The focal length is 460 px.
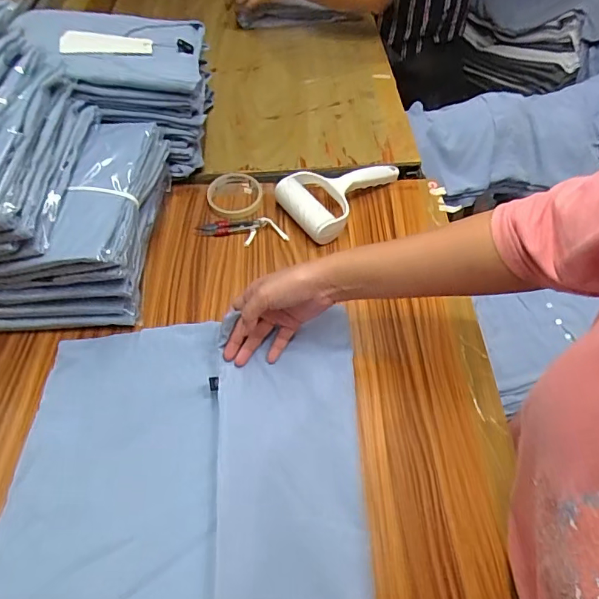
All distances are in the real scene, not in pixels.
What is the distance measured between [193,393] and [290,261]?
0.236 metres

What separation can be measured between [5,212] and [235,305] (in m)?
0.236

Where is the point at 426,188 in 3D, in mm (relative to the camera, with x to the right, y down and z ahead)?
(197, -173, 713)

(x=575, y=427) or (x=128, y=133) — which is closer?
(x=575, y=427)

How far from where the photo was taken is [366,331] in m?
0.557

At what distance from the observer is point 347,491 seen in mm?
446

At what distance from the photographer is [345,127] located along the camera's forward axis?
787 mm

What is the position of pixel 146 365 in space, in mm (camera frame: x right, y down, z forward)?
(-174, 76, 522)

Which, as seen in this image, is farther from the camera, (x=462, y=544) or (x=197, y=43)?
(x=197, y=43)

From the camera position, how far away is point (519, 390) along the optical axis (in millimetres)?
925

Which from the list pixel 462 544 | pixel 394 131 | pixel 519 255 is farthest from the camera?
pixel 394 131

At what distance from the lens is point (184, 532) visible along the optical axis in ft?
1.416

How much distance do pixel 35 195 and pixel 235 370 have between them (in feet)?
0.903

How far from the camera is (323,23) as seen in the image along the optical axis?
39.38 inches

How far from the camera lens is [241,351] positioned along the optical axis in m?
0.516

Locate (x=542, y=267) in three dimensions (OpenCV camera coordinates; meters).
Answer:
(0.190, -0.025, 0.360)

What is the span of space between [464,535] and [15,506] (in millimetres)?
428

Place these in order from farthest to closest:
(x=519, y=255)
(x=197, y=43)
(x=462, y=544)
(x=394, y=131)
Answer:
(x=394, y=131) > (x=197, y=43) > (x=462, y=544) > (x=519, y=255)

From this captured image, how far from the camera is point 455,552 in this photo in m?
0.418

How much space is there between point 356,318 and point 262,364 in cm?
13.0

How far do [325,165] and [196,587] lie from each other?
1.925 ft

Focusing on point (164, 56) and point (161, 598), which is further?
point (164, 56)

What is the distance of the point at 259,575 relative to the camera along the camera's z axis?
402mm
